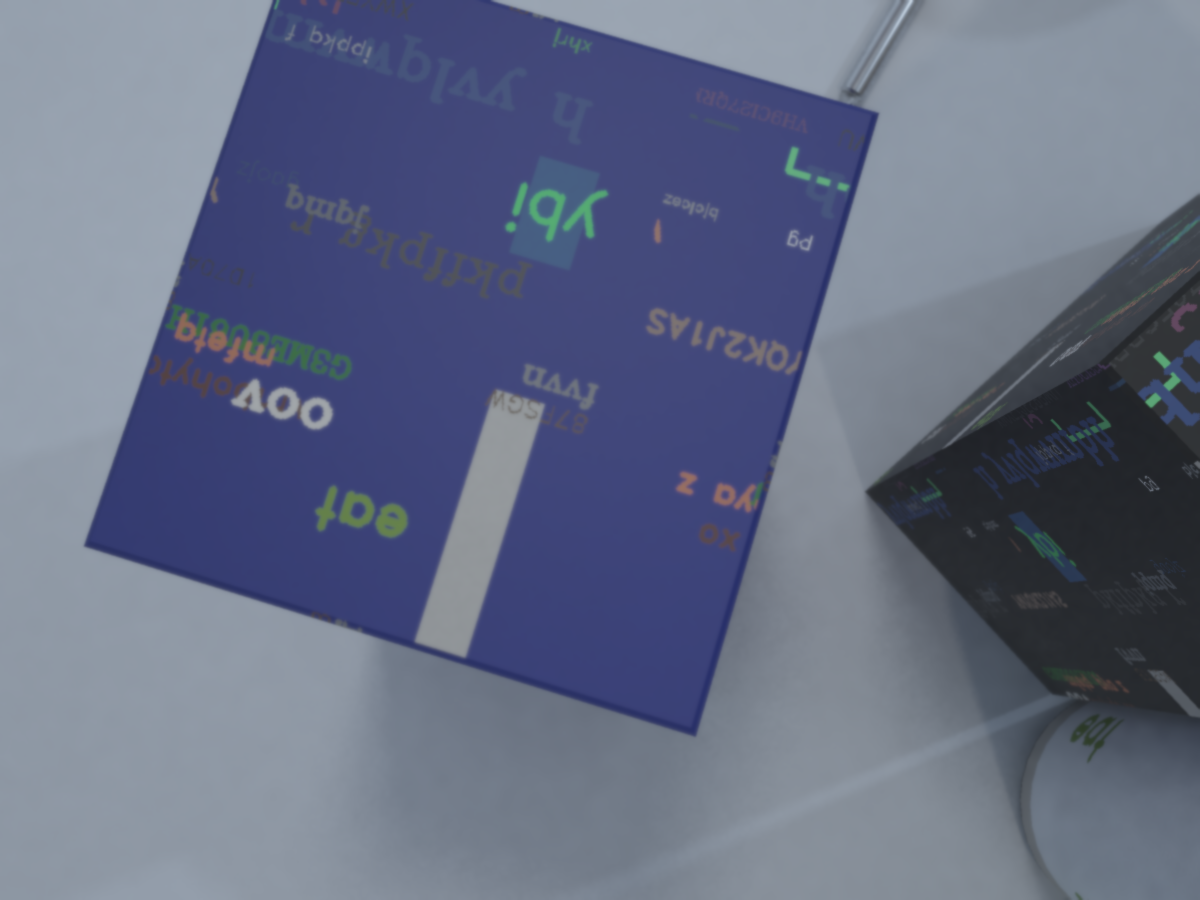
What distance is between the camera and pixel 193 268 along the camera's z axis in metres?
0.157

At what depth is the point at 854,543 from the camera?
349mm

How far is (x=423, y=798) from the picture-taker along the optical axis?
0.343 meters

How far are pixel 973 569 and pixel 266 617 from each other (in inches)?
6.38

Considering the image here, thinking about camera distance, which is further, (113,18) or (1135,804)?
(113,18)

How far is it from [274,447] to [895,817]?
0.753 ft

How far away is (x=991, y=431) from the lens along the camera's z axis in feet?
0.771

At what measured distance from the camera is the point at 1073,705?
33.8 centimetres

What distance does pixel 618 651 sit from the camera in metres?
0.151

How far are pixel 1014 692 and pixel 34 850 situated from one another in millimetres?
230

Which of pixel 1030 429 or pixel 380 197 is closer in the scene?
pixel 380 197

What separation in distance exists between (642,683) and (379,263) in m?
0.052

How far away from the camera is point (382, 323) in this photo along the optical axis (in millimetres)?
156

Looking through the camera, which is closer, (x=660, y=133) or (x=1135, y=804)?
(x=660, y=133)

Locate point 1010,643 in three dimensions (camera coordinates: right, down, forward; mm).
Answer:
(94, 44, 340)

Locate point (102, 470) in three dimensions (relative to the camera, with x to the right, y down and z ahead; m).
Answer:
(-0.118, 0.005, 0.353)

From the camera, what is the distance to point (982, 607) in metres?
0.336
